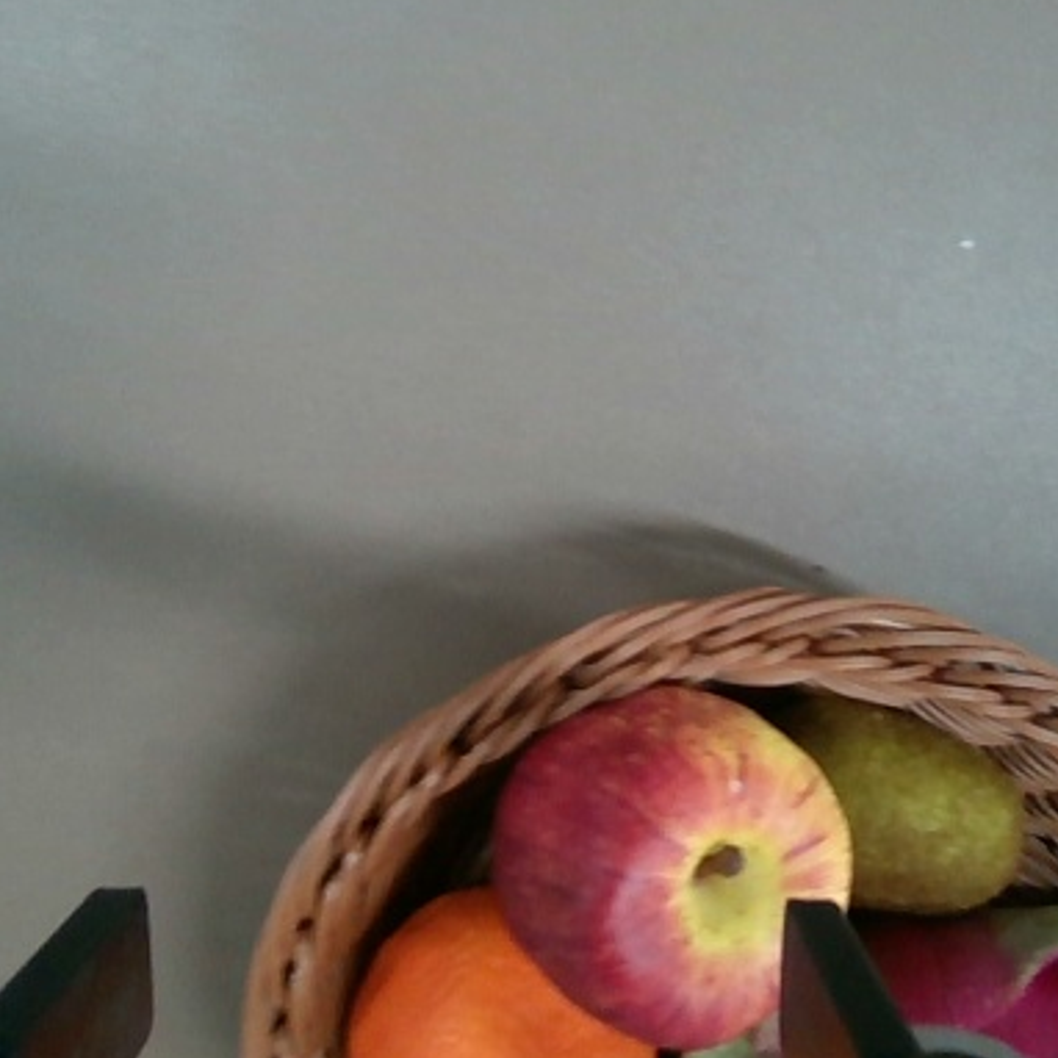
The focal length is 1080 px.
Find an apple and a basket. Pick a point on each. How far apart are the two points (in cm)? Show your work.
Apple: at (674, 862), depth ≈ 20.2 cm
Basket: at (970, 685), depth ≈ 24.3 cm
Difference in the image plane ≈ 7.8 cm
Depth difference = 24.3 - 20.2 = 4.1 cm
Straight-line distance = √(difference in the image plane² + depth difference²) = √(7.8² + 4.1²) = 8.8 cm
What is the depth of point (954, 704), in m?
0.248
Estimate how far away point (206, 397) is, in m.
0.278
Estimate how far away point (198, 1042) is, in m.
0.326
